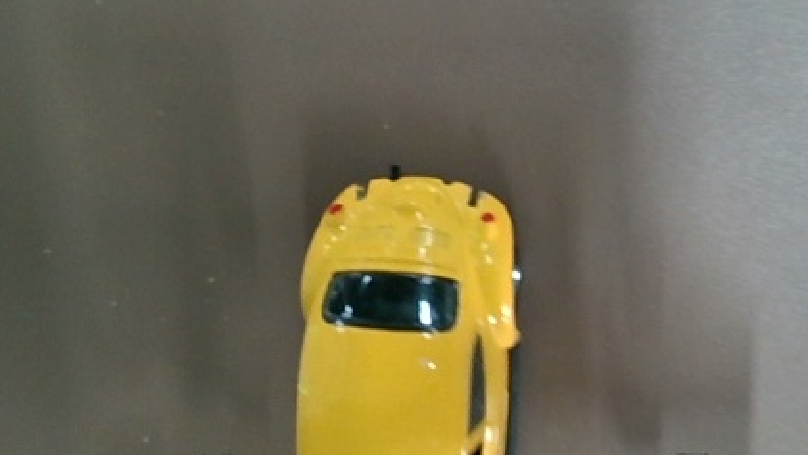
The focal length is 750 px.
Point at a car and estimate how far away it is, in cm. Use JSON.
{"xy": [411, 275], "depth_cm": 14.3}
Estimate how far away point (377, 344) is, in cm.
14.0
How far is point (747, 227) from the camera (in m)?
0.163
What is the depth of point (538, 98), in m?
0.164
